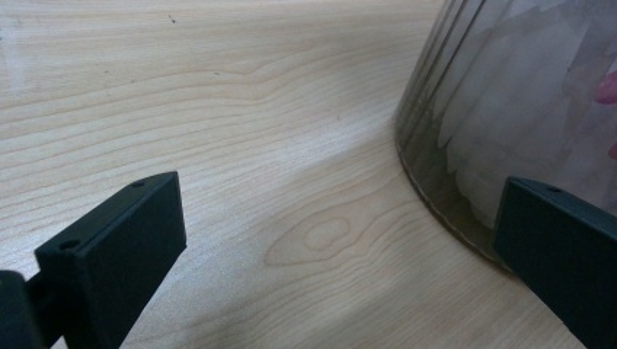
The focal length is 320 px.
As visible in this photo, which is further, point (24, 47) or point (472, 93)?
point (24, 47)

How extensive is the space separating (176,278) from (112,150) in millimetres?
75

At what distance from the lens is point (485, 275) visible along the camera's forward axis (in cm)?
14.9

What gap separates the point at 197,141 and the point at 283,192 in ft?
0.176

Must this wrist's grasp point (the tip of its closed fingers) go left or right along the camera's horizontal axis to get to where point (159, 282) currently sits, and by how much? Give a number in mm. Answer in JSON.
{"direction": "left", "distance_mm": 47}

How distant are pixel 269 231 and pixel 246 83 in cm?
10.4

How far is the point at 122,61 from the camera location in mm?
192

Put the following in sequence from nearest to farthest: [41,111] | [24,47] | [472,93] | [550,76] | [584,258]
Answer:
[584,258]
[550,76]
[472,93]
[41,111]
[24,47]

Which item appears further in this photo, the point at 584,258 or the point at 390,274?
the point at 390,274

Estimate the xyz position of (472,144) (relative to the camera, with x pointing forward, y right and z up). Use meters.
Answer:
(0.134, 0.070, 0.013)

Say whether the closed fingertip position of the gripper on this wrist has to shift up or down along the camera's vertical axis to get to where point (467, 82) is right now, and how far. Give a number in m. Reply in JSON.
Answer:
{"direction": "up", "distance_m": 0.046}

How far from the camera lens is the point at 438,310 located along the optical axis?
5.33 inches

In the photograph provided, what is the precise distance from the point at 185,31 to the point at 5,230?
161 mm

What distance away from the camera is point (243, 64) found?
0.211 m

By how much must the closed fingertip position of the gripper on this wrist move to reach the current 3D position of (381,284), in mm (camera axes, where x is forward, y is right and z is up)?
(24, 23, -41)

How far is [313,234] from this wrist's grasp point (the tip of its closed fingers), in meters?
0.039

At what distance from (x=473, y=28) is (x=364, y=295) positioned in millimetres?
118

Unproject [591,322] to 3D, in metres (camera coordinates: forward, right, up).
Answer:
(0.064, 0.057, -0.030)

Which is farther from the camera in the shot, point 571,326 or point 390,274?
point 390,274

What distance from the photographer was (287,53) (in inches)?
9.02

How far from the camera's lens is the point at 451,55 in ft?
0.448

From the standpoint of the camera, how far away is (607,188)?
107 mm

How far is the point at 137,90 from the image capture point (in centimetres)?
18.0

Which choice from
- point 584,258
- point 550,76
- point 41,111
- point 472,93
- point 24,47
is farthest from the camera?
point 24,47

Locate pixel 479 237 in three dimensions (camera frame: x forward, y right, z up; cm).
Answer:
(14.9, 8.1, -3.0)

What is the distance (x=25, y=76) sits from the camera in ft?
0.562
